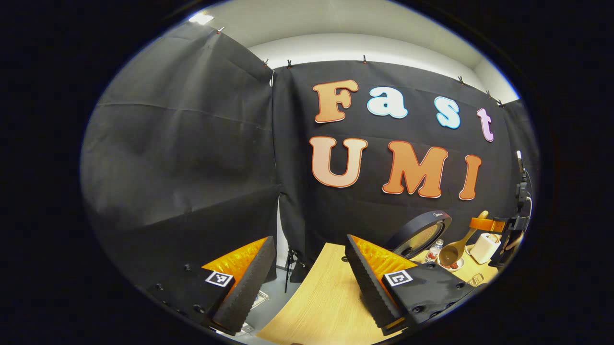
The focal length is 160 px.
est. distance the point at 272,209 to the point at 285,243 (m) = 0.39
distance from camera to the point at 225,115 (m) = 0.56
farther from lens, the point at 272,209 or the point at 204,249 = point at 272,209
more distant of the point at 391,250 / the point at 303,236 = point at 303,236
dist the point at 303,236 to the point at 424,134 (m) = 1.12
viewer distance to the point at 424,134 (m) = 0.62
